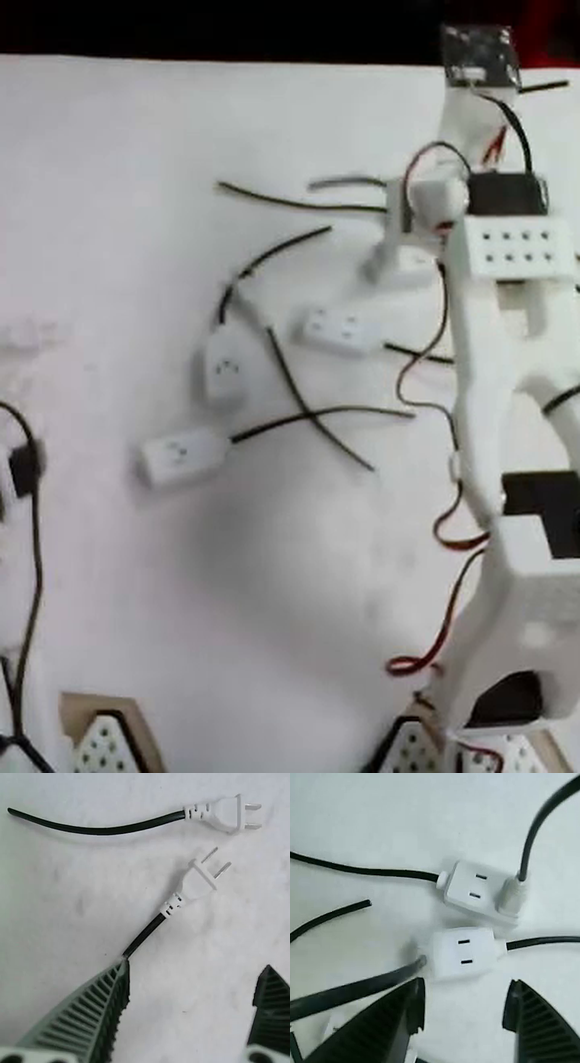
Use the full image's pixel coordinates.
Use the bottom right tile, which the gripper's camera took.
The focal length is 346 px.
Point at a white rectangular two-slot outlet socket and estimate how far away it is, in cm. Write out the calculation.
Position in the image: (463, 953)
Opposite edges: (429, 957), (506, 946)
Span in the image = √((506 − 429)² + (957 − 946)²) = 78 px
Real span ≈ 4.9 cm
Distance from the camera = focal length × real span ÷ span in the image = 346 × 4.9 ÷ 78 = 21.7 cm
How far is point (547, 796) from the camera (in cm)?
22.7
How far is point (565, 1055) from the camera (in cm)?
9.3
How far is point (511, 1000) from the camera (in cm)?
12.5
